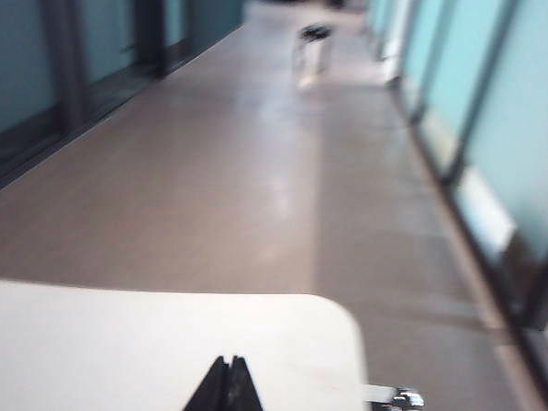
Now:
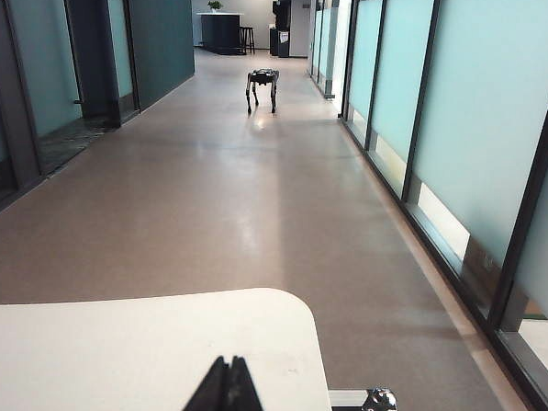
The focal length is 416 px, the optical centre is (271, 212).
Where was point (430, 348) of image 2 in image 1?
[454, 338]
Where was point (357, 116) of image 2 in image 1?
[409, 84]
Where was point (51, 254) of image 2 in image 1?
[96, 203]
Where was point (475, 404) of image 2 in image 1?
[492, 398]
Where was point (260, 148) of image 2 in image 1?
[303, 111]
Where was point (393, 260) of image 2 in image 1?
[428, 244]
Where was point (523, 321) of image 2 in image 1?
out of view
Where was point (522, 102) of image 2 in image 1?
out of view
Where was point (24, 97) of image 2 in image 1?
[76, 42]
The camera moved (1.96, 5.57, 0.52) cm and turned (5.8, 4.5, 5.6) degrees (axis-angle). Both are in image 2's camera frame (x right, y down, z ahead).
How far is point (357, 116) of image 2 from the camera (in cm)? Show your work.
Match in image 1: (409, 84)
Lens distortion: small
Without the rotation = (409, 84) rotated by (-5.8, -4.5, -5.6) degrees = (360, 120)
Parallax in y = 120 - 116 = 4 px, too small to triangulate
Depth by eye ≈ 428.2 cm
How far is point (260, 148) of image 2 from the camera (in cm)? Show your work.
Match in image 1: (303, 111)
Lens distortion: small
Without the rotation = (303, 111) rotated by (-5.8, -4.5, -5.6) degrees = (262, 154)
Parallax in y = 154 - 148 = 6 px, too small to triangulate
Depth by eye ≈ 361.6 cm
